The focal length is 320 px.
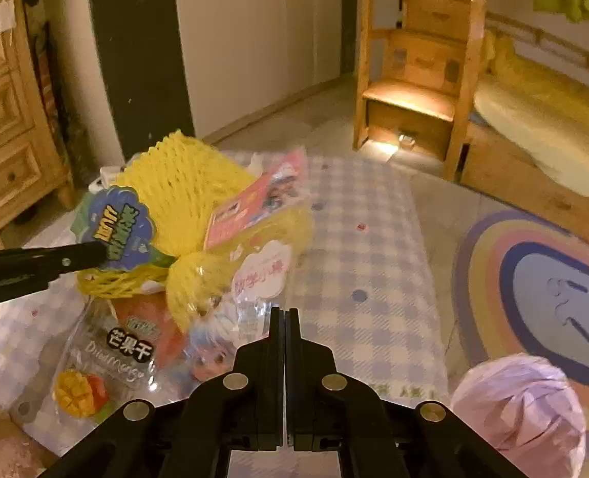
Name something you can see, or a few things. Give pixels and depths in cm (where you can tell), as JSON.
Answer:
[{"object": "crinkly clear cartoon packet", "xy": [251, 287]}, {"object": "slick mango pouch", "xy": [104, 364], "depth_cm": 20.0}]

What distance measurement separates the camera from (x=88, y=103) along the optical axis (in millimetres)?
979

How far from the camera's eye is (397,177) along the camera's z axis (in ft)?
1.47

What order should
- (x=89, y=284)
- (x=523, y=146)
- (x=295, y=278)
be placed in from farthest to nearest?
(x=523, y=146)
(x=295, y=278)
(x=89, y=284)

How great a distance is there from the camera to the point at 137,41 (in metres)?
0.88

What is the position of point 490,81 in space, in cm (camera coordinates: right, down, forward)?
(100.0, -79.8, 122.7)

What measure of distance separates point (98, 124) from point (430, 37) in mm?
1603

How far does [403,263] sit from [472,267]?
70.0 cm

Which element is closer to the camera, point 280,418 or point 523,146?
point 280,418

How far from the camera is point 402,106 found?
3.823ft

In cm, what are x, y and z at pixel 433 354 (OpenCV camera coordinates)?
(11.8, 9.7, 23.7)

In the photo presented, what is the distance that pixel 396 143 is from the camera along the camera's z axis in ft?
4.61

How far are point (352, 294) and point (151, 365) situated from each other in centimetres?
17.6

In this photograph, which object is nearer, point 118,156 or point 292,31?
point 118,156

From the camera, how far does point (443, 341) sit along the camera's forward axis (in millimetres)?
678

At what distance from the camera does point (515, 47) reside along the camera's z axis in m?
1.57

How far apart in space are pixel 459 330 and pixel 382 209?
0.52 m

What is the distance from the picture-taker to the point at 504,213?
105.5cm
